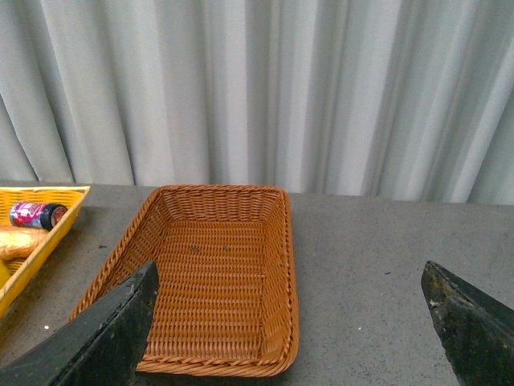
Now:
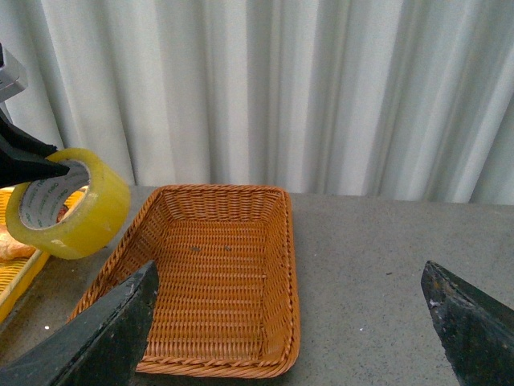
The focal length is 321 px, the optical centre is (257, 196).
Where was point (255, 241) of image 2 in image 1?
[254, 241]
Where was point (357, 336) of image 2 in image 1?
[356, 335]
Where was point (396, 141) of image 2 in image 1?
[394, 141]
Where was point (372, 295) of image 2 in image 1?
[370, 294]
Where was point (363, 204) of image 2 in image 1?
[362, 204]
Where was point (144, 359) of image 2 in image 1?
[144, 359]
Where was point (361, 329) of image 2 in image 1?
[359, 328]
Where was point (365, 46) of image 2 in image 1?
[363, 46]
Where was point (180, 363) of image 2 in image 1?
[179, 362]
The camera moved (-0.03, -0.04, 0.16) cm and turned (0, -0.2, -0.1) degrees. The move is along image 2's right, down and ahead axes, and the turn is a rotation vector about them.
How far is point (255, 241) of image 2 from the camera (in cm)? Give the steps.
Match in image 1: (254, 241)
Lens distortion: small
With the camera's turn undone = (254, 241) rotated by (0, 0.2, 0.1) degrees = (255, 241)
Disparity in x = 255 - 255 = 0 px, too small to triangulate
Depth: about 53.3 cm
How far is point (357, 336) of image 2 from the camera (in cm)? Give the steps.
Match in image 1: (356, 335)
Lens distortion: small
With the camera's turn undone = (356, 335) rotated by (0, 0.2, 0.1) degrees = (357, 335)
Disparity in y = 335 - 336 = -1 px, too small to triangulate
Depth: about 39.5 cm
